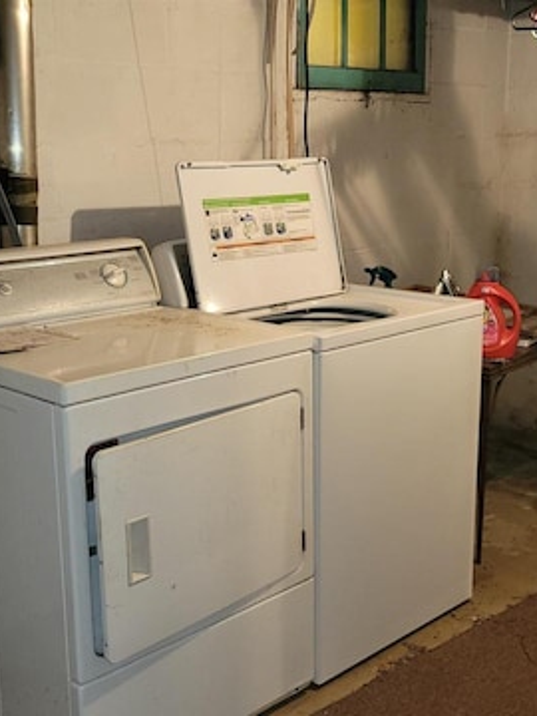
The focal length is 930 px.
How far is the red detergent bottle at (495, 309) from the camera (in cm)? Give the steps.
Endpoints: (484, 269), (507, 359)
Physical size ≈ 28.3 cm
Size in the image = √((507 − 484)² + (359 − 269)²) = 93 px
Distance from the camera = focal length × physical size ÷ size in the image = 930 × 28.3 ÷ 93 = 283.0 cm
